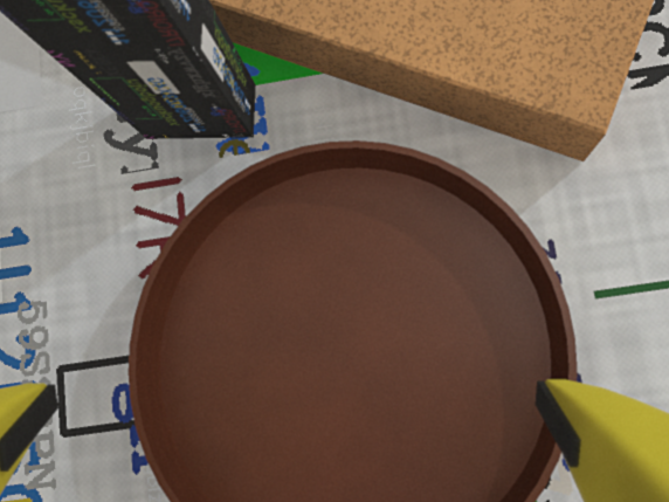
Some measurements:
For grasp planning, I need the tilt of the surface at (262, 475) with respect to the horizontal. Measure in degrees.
0
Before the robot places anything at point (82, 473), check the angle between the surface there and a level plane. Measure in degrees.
0
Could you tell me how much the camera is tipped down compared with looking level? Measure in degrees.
78
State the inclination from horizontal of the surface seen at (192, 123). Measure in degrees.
90
